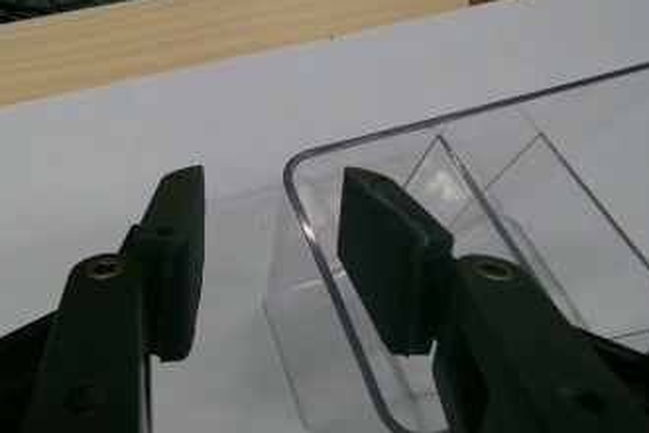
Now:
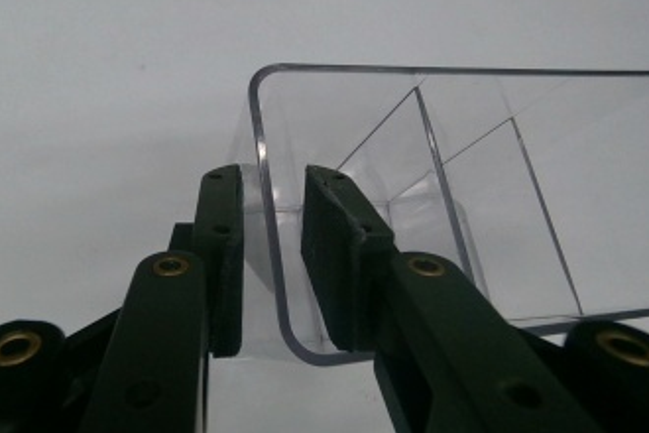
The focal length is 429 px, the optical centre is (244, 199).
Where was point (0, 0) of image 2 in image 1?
[122, 173]
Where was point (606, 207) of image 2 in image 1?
out of view
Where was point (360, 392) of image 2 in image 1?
out of view
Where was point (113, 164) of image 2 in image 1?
[251, 339]
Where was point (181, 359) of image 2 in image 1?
on the gripper
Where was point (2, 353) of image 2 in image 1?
on the gripper
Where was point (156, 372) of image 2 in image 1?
on the gripper
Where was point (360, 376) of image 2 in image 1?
out of view
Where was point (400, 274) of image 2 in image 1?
on the gripper
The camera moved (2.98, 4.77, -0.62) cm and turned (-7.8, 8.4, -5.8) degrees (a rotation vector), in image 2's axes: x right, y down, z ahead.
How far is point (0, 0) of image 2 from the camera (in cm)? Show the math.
Same point in image 1: (122, 173)
Lens distortion: small
Corrected for the turn = (122, 173) rotated by (7.8, -8.4, 5.8) degrees = (54, 94)
Parallax in y = 94 - 0 = 94 px
Pixels from centre = 94 - 199 = -105 px
Depth = (focal length × move down - pixels from centre × move ahead) / parallax = (429 × 4.77 - (-105) × (-0.62)) / 94 = (2046.33 - 65.1) / 94 = 1981.23 / 94 = 21.1 cm
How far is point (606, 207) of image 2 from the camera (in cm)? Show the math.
Same point in image 1: out of view, so can't triangulate
Estimated depth ≈ 22.9 cm
